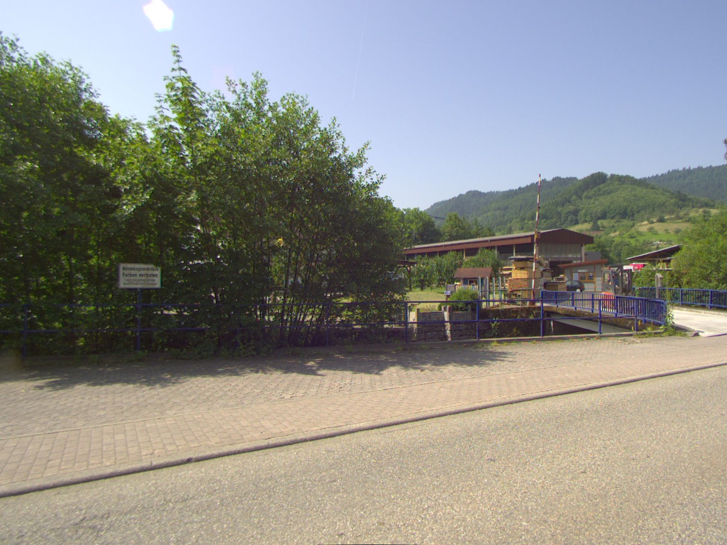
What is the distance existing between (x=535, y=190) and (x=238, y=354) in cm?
2286

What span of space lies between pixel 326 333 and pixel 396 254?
10.7 ft

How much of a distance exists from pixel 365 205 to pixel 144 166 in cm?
467

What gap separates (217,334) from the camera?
10.4 meters

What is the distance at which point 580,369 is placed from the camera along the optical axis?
25.2 feet

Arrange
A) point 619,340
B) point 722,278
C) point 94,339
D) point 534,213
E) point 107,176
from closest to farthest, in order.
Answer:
1. point 107,176
2. point 94,339
3. point 619,340
4. point 534,213
5. point 722,278

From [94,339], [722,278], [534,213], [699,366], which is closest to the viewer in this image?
[699,366]

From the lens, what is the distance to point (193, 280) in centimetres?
969

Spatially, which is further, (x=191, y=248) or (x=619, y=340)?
(x=619, y=340)

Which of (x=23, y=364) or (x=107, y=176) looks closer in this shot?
(x=23, y=364)

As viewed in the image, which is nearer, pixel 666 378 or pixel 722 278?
pixel 666 378

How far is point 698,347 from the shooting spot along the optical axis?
10242 mm

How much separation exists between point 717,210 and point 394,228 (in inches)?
1512

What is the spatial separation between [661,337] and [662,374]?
6.17 metres

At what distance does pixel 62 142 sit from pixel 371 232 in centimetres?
697

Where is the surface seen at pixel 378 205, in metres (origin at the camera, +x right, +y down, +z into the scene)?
(0.34, -1.50, 10.40)

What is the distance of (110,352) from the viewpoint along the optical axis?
30.4 ft

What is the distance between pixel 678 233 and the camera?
1432 inches

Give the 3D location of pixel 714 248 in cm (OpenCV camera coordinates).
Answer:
(2474, -161, 3102)

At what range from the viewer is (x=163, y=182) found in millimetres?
10639

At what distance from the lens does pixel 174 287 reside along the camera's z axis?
10.3 meters

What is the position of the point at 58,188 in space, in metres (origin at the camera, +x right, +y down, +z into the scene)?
(-7.11, -1.88, 10.60)

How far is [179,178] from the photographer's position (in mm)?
9818
